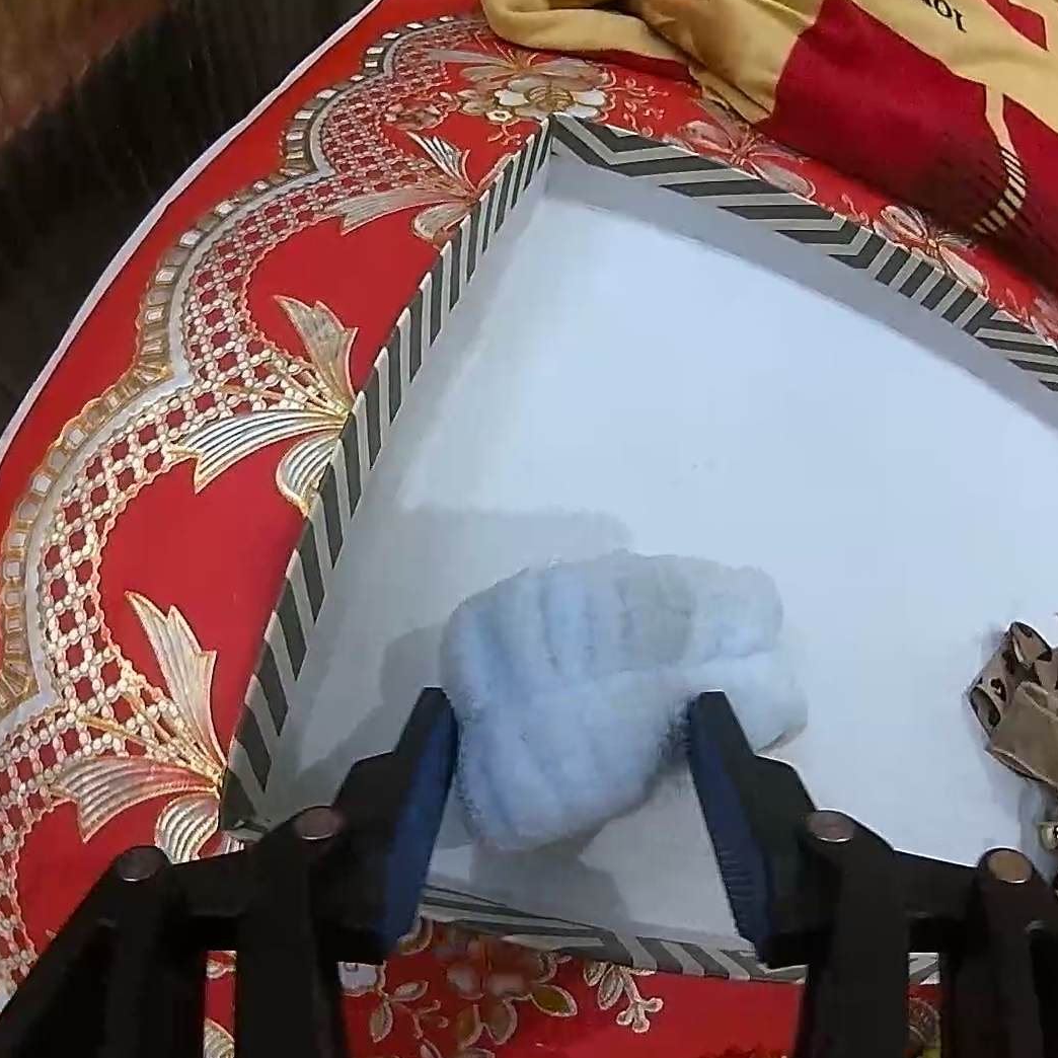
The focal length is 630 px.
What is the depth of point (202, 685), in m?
0.137
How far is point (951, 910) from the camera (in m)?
0.060
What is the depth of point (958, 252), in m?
0.253
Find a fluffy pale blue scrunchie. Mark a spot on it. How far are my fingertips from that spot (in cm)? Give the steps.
Where the fingertips would meet: pixel (568, 724), depth ≈ 13.1 cm
Fluffy pale blue scrunchie: pixel (575, 668), depth ≈ 11.1 cm
Ahead = object depth − fingertip depth = 11.1 − 13.1 = -2.0 cm
Right of the fingertips ≈ 0.1 cm
Down from the fingertips ≈ -1.6 cm
Distance = √(ahead² + right² + down²) = √((-2.0)² + 0.1² + (-1.6)²) = 2.6 cm
